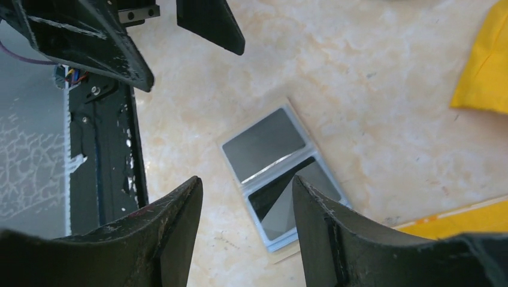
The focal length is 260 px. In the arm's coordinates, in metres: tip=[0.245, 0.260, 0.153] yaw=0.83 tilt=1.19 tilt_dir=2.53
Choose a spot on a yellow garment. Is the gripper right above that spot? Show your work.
Yellow garment: pixel (482, 86)
Where the gripper would land: (291, 201)
Error right in the image ≈ 0.174 m
Error up in the image ≈ 0.086 m
Image right, in the arm's axes = (cos(yaw), sin(yaw)) = (cos(0.83), sin(0.83)) = (0.675, 0.738)
Image up, in the arm's axes = (-sin(yaw), cos(yaw)) = (-0.738, 0.675)
Move = error right × image right + error up × image up = 0.174 × (0.675, 0.738) + 0.086 × (-0.738, 0.675) = (0.054, 0.186) m
New position = tip + move = (0.245, 0.260) + (0.054, 0.186) = (0.299, 0.446) m
Length of the move = √(0.054² + 0.186²) = 0.194 m
Lined up (within 0.02 m)? 0.194 ≥ 0.02, so no
